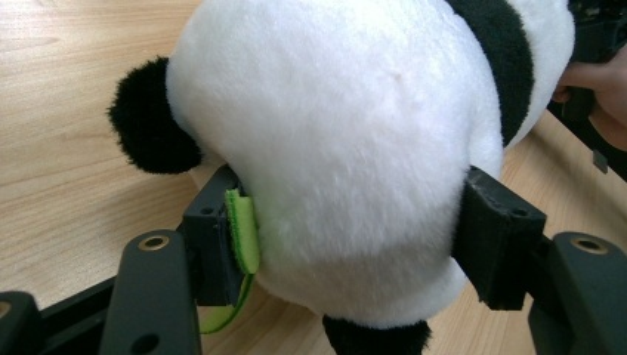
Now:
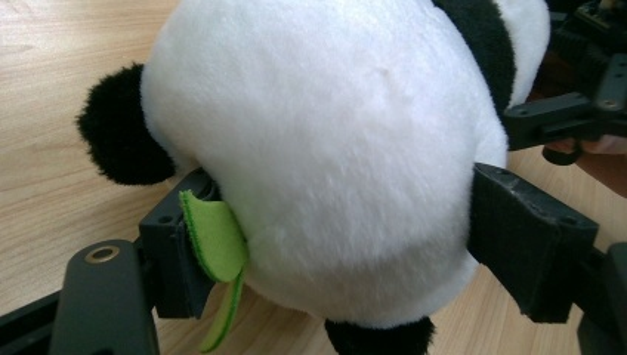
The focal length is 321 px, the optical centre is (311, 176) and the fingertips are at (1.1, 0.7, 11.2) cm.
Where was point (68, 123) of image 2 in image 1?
[94, 114]
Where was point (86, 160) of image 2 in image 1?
[115, 149]
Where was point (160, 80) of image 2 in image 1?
[185, 76]
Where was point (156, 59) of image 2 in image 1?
[180, 55]
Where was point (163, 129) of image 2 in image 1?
[190, 123]
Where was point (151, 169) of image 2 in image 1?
[178, 159]
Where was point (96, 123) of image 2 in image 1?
[127, 114]
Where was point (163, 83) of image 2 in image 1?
[188, 79]
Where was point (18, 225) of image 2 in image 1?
[52, 210]
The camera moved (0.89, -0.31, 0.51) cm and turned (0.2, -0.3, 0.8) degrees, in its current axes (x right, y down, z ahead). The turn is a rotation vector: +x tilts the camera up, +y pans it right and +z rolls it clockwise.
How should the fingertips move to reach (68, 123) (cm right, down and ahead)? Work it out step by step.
Same point in image 1: (94, 114)
Lens distortion: small
With the camera's turn undone = (94, 114) rotated by (-0.2, 0.3, -0.8) degrees = (96, 118)
Shift in x = 96 − 68 = 28 px
Pixels from centre = 96 − 311 = -215 px
Depth = (focal length × move right − pixels from centre × move ahead) / shift = (321 × 0.89 − (-215) × 0.51) / 28 = (285.69 − (-109.65)) / 28 = 395.34 / 28 = 14.1 cm
Right of the camera = (x − centre x) × depth / focal length = (68 − 311) × 14.1 / 321 = -10.7 cm
Down from the camera = (y − centre y) × depth / focal length = (123 − 176) × 14.1 / 321 = -2.3 cm
From the fingertips = (right, down, depth) − fingertips = (-10.7, -2.3, 14.1) − (1.1, 0.7, 11.2) = (-11.8, -3.0, 2.9) cm
Would closing now pinch that exact spot? no
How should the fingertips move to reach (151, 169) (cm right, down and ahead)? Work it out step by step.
Same point in image 1: (178, 159)
Lens distortion: small
With the camera's turn undone = (178, 159) rotated by (-0.2, 0.3, -0.8) degrees = (180, 162)
Shift in x = 180 − 151 = 29 px
Pixels from centre = 180 − 311 = -131 px
Depth = (focal length × move right − pixels from centre × move ahead) / shift = (321 × 0.89 − (-131) × 0.51) / 29 = (285.69 − (-66.81)) / 29 = 352.5 / 29 = 12.2 cm
Right of the camera = (x − centre x) × depth / focal length = (151 − 311) × 12.2 / 321 = -6.1 cm
Down from the camera = (y − centre y) × depth / focal length = (169 − 176) × 12.2 / 321 = -0.3 cm
From the fingertips = (right, down, depth) − fingertips = (-6.1, -0.3, 12.2) − (1.1, 0.7, 11.2) = (-7.2, -1.0, 1.0) cm
Would closing now pinch that exact spot? no
